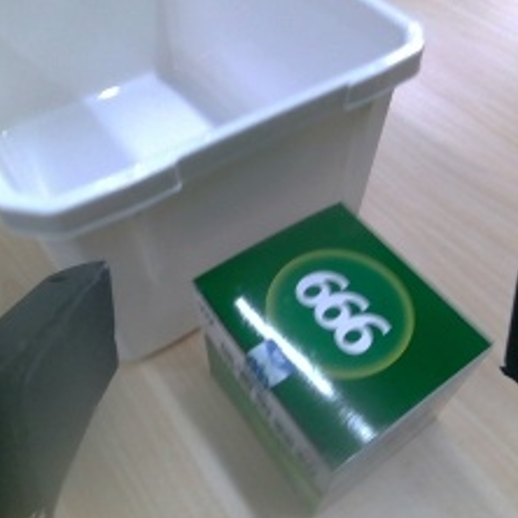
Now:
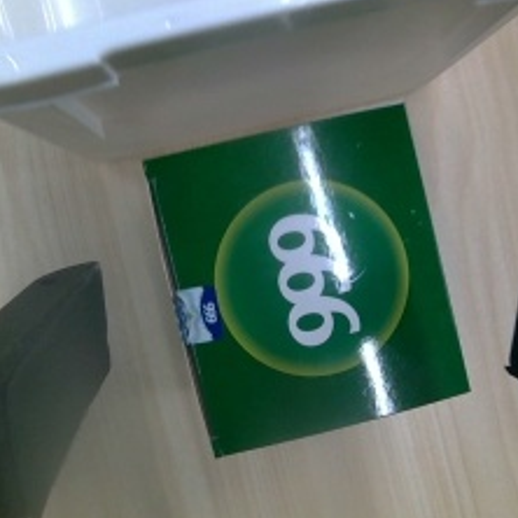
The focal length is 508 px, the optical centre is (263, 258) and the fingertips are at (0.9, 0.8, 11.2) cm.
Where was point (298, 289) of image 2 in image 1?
[332, 319]
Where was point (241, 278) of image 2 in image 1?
[289, 325]
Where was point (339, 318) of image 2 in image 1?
[372, 327]
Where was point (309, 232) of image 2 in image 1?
[323, 281]
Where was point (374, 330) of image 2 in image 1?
[400, 327]
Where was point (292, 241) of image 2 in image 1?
[314, 290]
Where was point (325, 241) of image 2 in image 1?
[337, 283]
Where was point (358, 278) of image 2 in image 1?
[371, 298]
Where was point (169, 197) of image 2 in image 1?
[217, 294]
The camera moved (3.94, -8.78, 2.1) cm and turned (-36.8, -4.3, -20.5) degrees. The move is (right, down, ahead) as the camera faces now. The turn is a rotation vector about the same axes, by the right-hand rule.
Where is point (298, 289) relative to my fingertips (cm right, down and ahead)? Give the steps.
In image 1: (332, 319)
Lens distortion: small
Without the rotation = (332, 319) rotated by (36.8, 4.3, 20.5) degrees = (419, 6)
Disparity in y = 6 - 289 = -283 px
Pixels from centre = 6 - 258 = -252 px
Depth = (focal length * move down - pixels from centre * move ahead) / disparity = (508 * (-8.78) - (-252) * 2.1) / (-283) = (-4460.24 - (-529.2)) / (-283) = -3931.04 / (-283) = 13.9 cm
Right of the camera = (x - centre x) * depth / focal length = (298 - 263) * 13.9 / 508 = 1.0 cm
Down from the camera = (y - centre y) * depth / focal length = (289 - 258) * 13.9 / 508 = 0.8 cm
From the fingertips = (right, down, depth) - fingertips = (1.0, 0.8, 13.9) - (0.9, 0.8, 11.2) = (0.1, 0.0, 2.7) cm
Would the fingertips close on that exact spot? no
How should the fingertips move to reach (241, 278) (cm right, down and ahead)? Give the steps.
In image 1: (289, 325)
Lens distortion: small
Without the rotation = (289, 325) rotated by (36.8, 4.3, 20.5) degrees = (370, -5)
Disparity in y = -5 - 278 = -283 px
Pixels from centre = -5 - 258 = -263 px
Depth = (focal length * move down - pixels from centre * move ahead) / disparity = (508 * (-8.78) - (-263) * 2.1) / (-283) = (-4460.24 - (-552.3)) / (-283) = -3907.94 / (-283) = 13.8 cm
Right of the camera = (x - centre x) * depth / focal length = (241 - 263) * 13.8 / 508 = -0.6 cm
Down from the camera = (y - centre y) * depth / focal length = (278 - 258) * 13.8 / 508 = 0.5 cm
From the fingertips = (right, down, depth) - fingertips = (-0.6, 0.5, 13.8) - (0.9, 0.8, 11.2) = (-1.5, -0.3, 2.6) cm
Would the fingertips close on that exact spot? no
